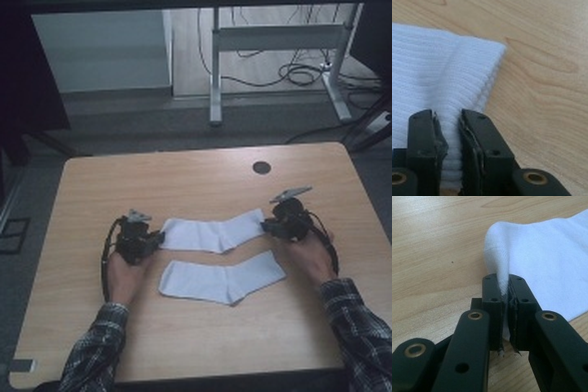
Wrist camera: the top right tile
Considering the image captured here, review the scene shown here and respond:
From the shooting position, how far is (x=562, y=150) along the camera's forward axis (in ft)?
0.41

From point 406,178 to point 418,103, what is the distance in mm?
42

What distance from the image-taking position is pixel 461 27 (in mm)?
147

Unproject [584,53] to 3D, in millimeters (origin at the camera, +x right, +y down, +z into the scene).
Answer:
(44, -21, 153)

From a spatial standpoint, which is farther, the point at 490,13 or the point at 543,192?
the point at 490,13

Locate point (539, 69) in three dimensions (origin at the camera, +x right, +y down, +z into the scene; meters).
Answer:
(0.022, -0.014, 0.144)

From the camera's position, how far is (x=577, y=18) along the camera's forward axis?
163 millimetres

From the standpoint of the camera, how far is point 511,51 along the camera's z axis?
14.6 cm

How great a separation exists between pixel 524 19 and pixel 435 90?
2.88 inches

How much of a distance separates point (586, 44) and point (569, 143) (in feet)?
0.18

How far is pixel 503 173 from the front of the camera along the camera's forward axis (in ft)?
0.24

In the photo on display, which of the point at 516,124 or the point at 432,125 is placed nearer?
the point at 432,125

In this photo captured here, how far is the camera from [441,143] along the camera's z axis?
87mm

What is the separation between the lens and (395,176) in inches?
2.61

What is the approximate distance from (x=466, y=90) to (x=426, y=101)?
0.053 feet

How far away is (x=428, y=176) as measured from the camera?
0.234ft

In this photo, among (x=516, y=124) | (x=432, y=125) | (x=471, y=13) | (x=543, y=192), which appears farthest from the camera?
(x=471, y=13)

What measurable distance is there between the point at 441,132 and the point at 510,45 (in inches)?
2.81

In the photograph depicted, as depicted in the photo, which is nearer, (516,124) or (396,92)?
(396,92)

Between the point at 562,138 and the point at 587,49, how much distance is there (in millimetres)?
51

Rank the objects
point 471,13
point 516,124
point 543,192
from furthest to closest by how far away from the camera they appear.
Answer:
point 471,13 > point 516,124 > point 543,192

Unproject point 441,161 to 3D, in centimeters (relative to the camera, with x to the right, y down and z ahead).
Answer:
(-1.4, 1.9, 8.2)

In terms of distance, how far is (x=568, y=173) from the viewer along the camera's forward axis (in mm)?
121
